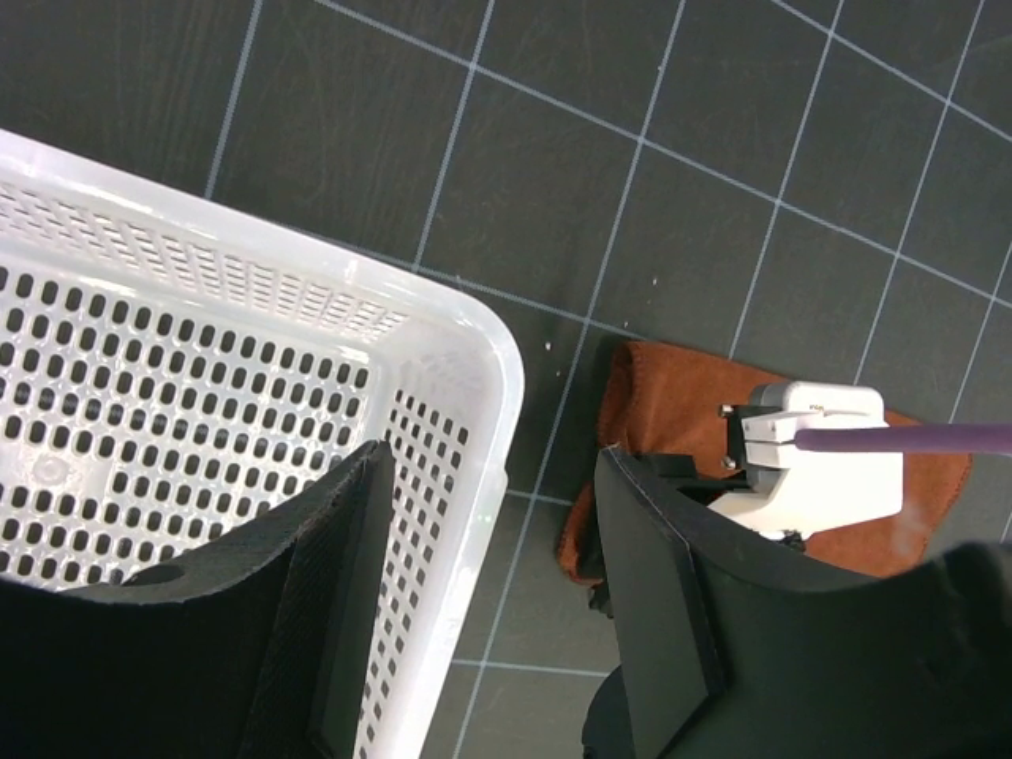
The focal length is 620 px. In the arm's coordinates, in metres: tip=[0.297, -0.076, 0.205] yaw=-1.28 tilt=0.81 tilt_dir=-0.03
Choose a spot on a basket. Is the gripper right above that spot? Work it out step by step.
Basket: at (198, 354)
Where the gripper would land: (386, 377)
Offset right in the image ≈ -0.089 m
Offset up in the image ≈ 0.014 m
Image right, in the arm's axes = (cos(yaw), sin(yaw)) = (cos(-1.28), sin(-1.28)) = (0.287, -0.958)
Image up, in the arm's axes = (-sin(yaw), cos(yaw)) = (0.958, 0.287)
Move = offset right · image right + offset up · image up = -0.089 · (0.287, -0.958) + 0.014 · (0.958, 0.287) = (-0.012, 0.089) m
New position = tip + move = (0.297, -0.076) + (-0.012, 0.089) = (0.285, 0.013) m
Length of the move = √((-0.012)² + 0.089²) = 0.090 m
Lined up (within 0.02 m)? 0.090 ≥ 0.02, so no
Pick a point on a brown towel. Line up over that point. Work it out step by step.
Brown towel: at (666, 391)
Where the gripper would land: (386, 377)
Offset right in the image ≈ 0.162 m
Offset up in the image ≈ -0.013 m
Image right, in the arm's axes = (cos(yaw), sin(yaw)) = (cos(-1.28), sin(-1.28)) = (0.287, -0.958)
Image up, in the arm's axes = (-sin(yaw), cos(yaw)) = (0.958, 0.287)
Move = offset right · image right + offset up · image up = 0.162 · (0.287, -0.958) + (-0.013) · (0.958, 0.287) = (0.034, -0.159) m
New position = tip + move = (0.297, -0.076) + (0.034, -0.159) = (0.331, -0.235) m
Length of the move = √(0.034² + (-0.159)²) = 0.163 m
Lined up already (within 0.02 m)? 0.163 ≥ 0.02, so no
